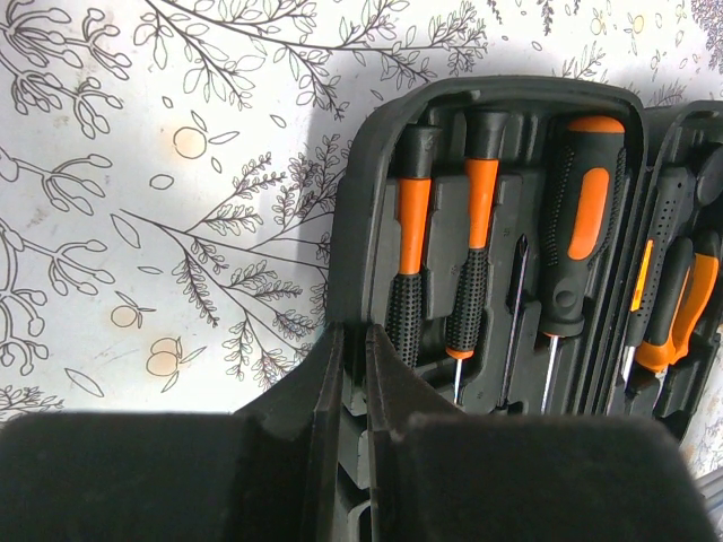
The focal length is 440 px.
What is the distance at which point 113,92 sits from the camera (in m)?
0.11

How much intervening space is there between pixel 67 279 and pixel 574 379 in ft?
0.74

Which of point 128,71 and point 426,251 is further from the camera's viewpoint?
point 426,251

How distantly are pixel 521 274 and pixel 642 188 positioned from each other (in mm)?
74

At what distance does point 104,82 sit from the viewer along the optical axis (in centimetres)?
11.0

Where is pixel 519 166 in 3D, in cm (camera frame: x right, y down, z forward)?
(6.0, -4.3, 17.1)

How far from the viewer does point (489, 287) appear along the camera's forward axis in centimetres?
17.1

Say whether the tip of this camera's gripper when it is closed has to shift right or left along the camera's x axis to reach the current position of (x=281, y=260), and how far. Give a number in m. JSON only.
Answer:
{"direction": "left", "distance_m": 0.025}

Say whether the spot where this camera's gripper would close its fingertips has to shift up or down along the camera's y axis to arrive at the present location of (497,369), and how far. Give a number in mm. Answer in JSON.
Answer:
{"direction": "down", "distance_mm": 22}

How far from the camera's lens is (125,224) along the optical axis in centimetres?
12.2

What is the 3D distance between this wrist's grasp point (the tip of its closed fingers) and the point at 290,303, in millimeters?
26

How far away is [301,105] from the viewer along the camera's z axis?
0.14 metres

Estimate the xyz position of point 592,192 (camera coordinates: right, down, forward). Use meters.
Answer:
(0.090, -0.033, 0.173)

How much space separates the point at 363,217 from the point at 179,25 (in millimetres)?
71

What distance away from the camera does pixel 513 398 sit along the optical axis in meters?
0.20

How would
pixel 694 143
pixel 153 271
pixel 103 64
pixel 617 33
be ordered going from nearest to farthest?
pixel 103 64, pixel 153 271, pixel 617 33, pixel 694 143

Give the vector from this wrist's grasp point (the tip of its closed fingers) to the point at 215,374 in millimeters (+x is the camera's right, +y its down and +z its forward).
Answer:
(-47, 15, 0)

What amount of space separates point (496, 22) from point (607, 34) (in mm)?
73

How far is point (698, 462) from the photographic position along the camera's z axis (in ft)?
1.57

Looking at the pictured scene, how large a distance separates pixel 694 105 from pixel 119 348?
0.26m

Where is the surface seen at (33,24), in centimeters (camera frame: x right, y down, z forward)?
(-7.7, -5.8, 10.1)

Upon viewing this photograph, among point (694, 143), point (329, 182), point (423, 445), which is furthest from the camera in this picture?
point (694, 143)

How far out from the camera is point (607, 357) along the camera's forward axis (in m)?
0.23

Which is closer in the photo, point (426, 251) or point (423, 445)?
point (423, 445)

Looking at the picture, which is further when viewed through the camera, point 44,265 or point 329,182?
point 329,182

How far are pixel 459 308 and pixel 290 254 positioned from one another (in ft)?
0.22

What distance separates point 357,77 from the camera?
145 mm
